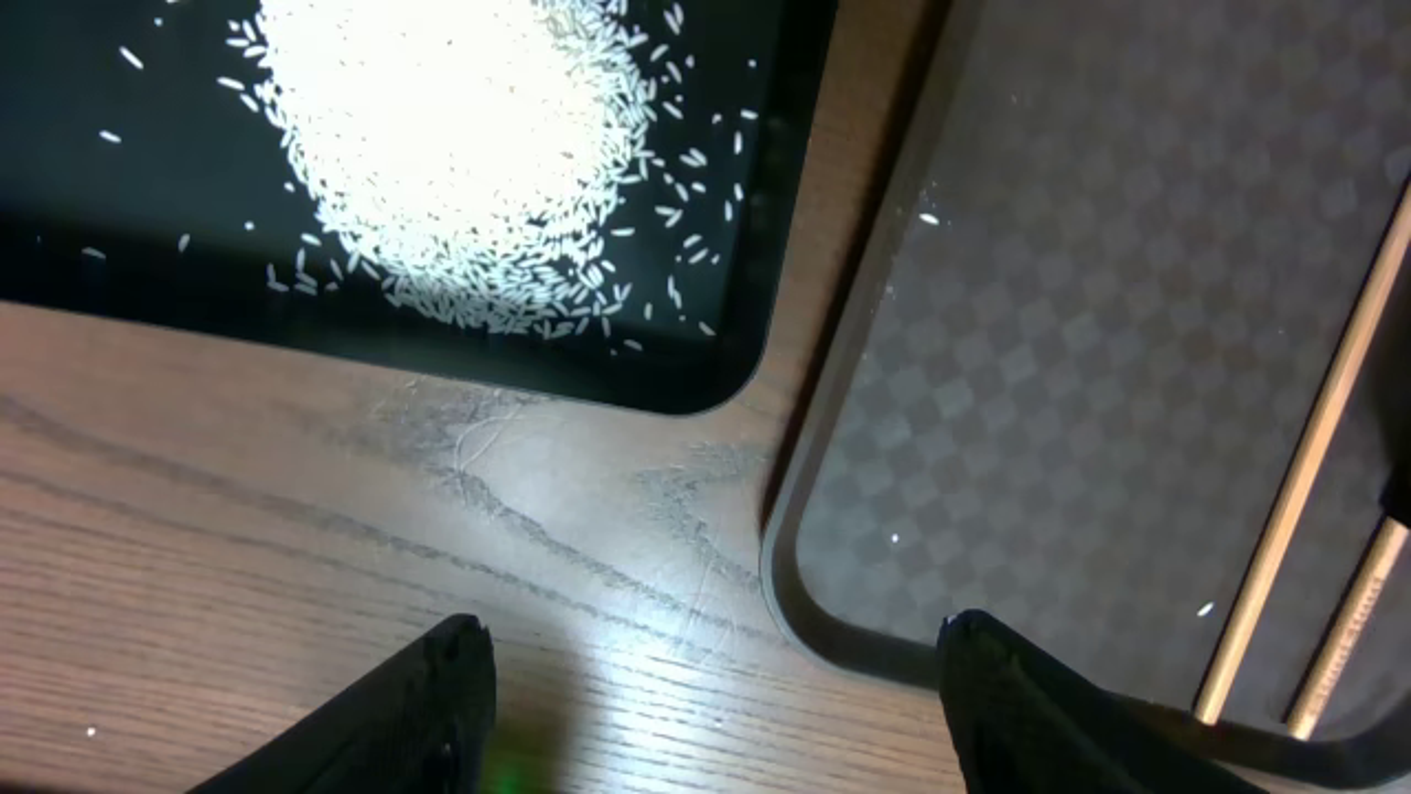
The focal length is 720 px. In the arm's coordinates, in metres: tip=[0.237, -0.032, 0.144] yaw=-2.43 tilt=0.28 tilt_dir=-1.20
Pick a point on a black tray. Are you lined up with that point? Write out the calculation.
Black tray: pixel (192, 175)
Going straight down, the gripper lands at: (667, 429)
Offset right in the image ≈ -0.145 m
Offset up in the image ≈ 0.077 m
Image right, in the arm's axes = (cos(yaw), sin(yaw)) = (cos(-2.43), sin(-2.43)) = (-0.757, -0.653)
Image up, in the arm's axes = (-sin(yaw), cos(yaw)) = (0.653, -0.757)
Move = offset right * image right + offset up * image up = -0.145 * (-0.757, -0.653) + 0.077 * (0.653, -0.757) = (0.160, 0.036) m
Goal = tip + move = (0.237, -0.032) + (0.160, 0.036) = (0.397, 0.004) m
Length of the move = sqrt(0.160^2 + 0.036^2) = 0.164 m
Lined up (within 0.02 m)? 0.164 >= 0.02, so no
